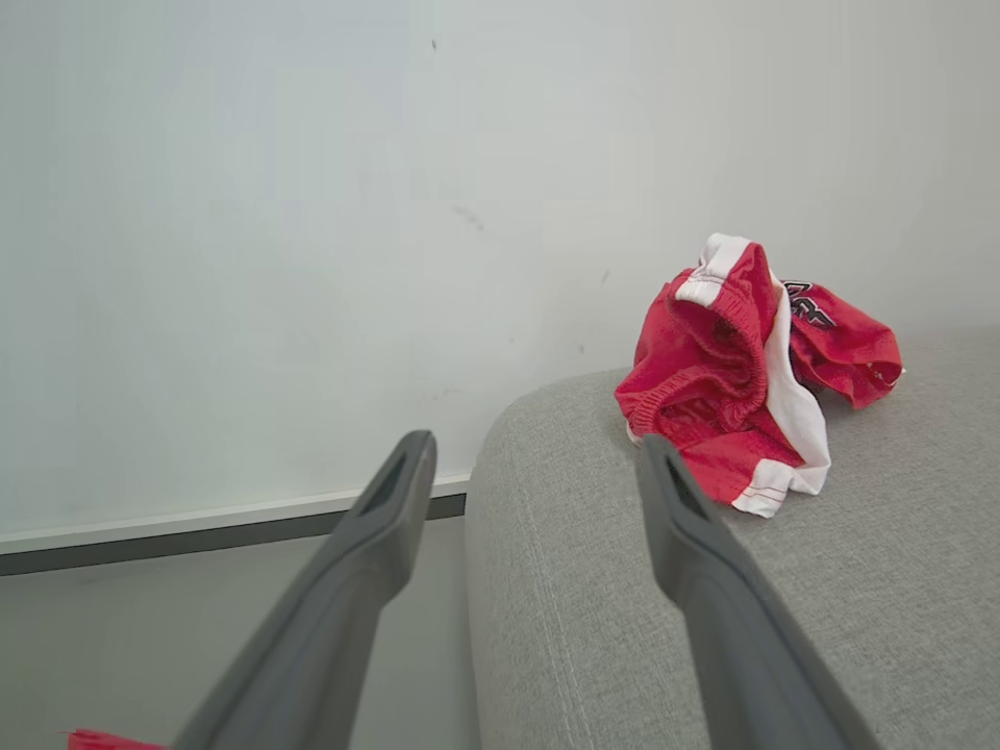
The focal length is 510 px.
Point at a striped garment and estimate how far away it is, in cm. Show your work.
Location: (742, 385)
Endpoints: (650, 306), (826, 432)
Span in pixels = √((826 − 650)² + (432 − 306)²) = 216 px
Real span ≈ 13.1 cm
Depth = focal length × real span ÷ span in pixels = 510 × 13.1 ÷ 216 = 30.9 cm
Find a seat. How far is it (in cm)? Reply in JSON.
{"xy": [919, 604], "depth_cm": 20.5}
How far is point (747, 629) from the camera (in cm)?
6.6
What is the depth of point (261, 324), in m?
0.582
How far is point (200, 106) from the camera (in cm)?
46.8
